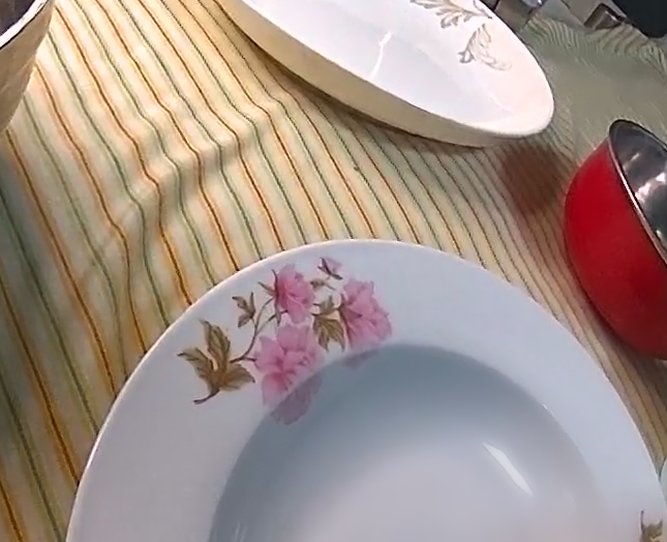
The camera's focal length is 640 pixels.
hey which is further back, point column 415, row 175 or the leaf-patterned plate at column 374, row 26 The leaf-patterned plate at column 374, row 26
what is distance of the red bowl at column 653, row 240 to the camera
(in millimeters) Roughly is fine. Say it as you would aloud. Two hundred twenty-seven millimetres
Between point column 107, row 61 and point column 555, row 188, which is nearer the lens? Point column 107, row 61
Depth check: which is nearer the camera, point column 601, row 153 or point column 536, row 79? Point column 601, row 153
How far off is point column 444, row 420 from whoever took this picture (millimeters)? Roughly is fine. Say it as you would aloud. One hundred eighty-one millimetres
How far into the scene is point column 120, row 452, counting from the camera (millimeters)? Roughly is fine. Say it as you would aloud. One hundred sixteen millimetres
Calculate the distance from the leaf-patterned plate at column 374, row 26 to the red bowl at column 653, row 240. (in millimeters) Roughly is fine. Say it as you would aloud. One hundred seventy-eight millimetres
